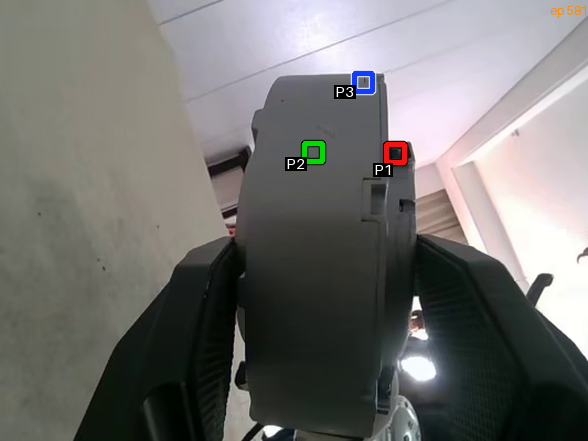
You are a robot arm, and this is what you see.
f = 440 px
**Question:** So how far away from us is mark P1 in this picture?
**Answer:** 112 millimetres.

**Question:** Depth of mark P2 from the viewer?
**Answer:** 99 millimetres.

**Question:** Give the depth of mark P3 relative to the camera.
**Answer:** 113 millimetres.

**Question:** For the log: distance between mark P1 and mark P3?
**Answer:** 21 millimetres.

